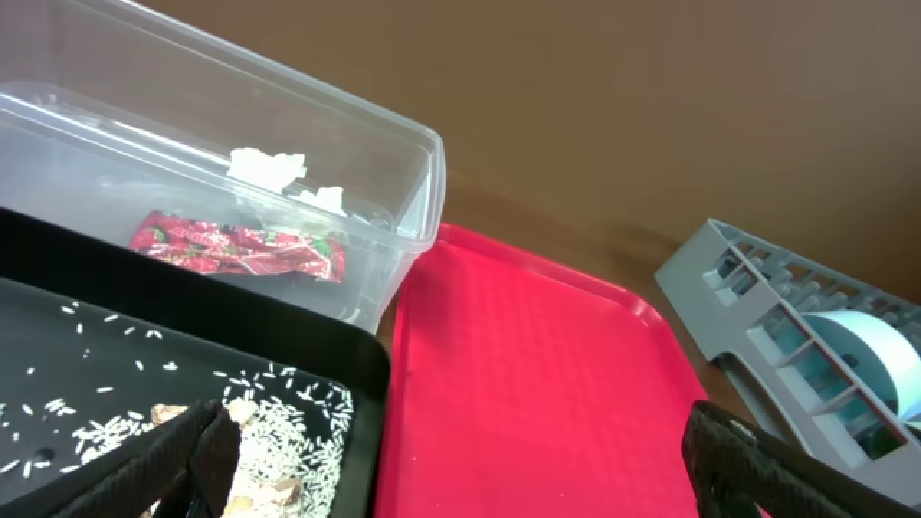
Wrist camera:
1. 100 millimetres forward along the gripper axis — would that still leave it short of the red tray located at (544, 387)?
Yes.
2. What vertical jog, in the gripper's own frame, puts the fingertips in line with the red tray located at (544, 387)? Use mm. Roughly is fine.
Down 178 millimetres.
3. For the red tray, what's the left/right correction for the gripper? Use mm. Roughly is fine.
Right 66 millimetres.
